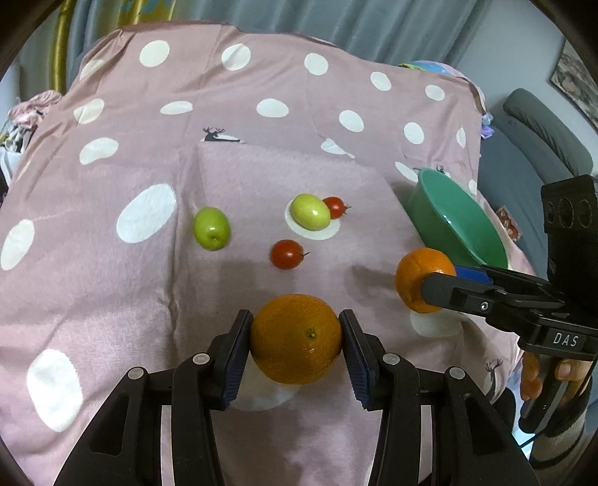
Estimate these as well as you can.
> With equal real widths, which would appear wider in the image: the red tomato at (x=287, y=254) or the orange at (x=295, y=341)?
The orange.
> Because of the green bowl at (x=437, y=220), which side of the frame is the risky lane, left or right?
Right.
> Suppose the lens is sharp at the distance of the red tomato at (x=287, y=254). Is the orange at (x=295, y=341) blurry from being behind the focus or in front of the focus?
In front of the focus.
